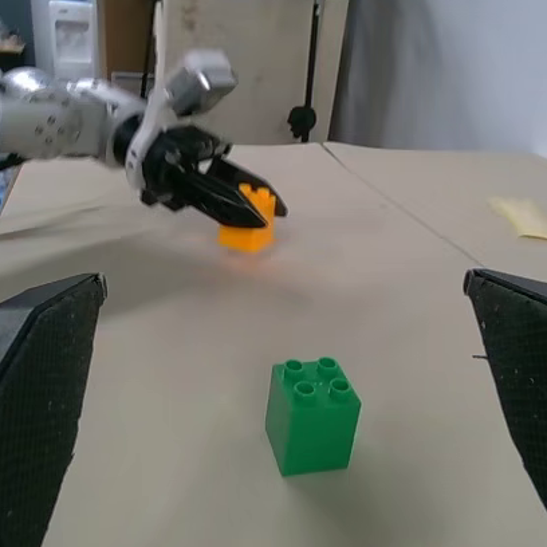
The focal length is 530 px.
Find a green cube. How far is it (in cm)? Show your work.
Location: (314, 416)
Edge pixels: (309, 361), (318, 470)
Span in the image = √((318 − 309)² + (470 − 361)²) = 109 px
Real span ≈ 4.8 cm
Distance = focal length × real span ÷ span in the image = 530 × 4.8 ÷ 109 = 23.3 cm
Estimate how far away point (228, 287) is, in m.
0.376
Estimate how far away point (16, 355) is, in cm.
6.7
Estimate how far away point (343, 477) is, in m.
0.232
